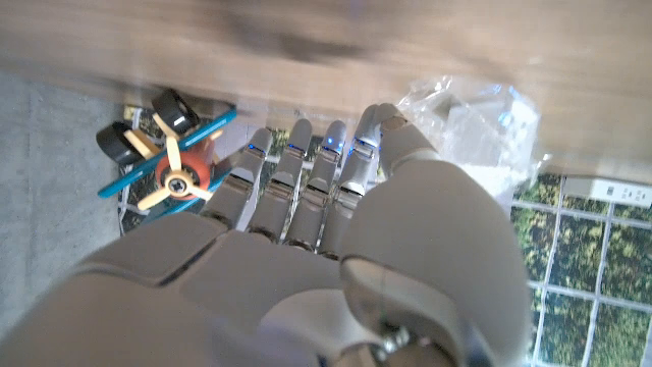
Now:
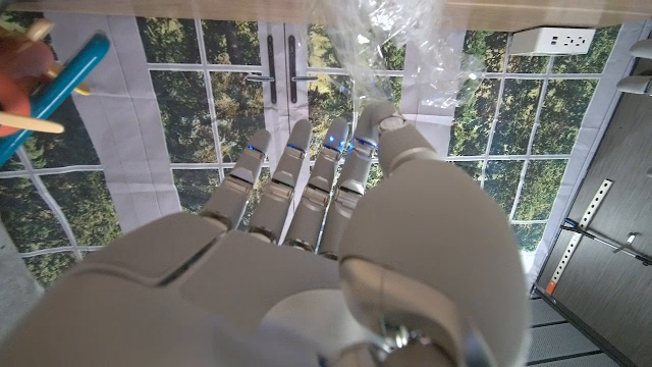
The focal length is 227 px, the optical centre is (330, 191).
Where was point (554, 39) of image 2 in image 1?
[610, 190]
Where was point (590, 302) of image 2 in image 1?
out of view
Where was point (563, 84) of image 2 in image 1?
[630, 230]
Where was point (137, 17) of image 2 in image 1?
[266, 127]
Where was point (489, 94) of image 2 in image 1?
[545, 224]
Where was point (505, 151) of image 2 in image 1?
[568, 284]
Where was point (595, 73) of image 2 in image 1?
out of view
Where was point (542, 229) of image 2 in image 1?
out of view
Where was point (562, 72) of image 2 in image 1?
[626, 219]
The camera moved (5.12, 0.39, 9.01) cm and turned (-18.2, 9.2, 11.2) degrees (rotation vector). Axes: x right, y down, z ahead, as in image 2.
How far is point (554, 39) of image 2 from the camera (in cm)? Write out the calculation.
Match in image 1: (610, 190)
Lens distortion: small, but non-square pixels can throw off triangulation
Depth by eye ≈ 48.9 cm
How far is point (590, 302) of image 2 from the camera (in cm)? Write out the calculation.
Match in image 1: out of view, so can't triangulate
Depth by eye ≈ 149.7 cm
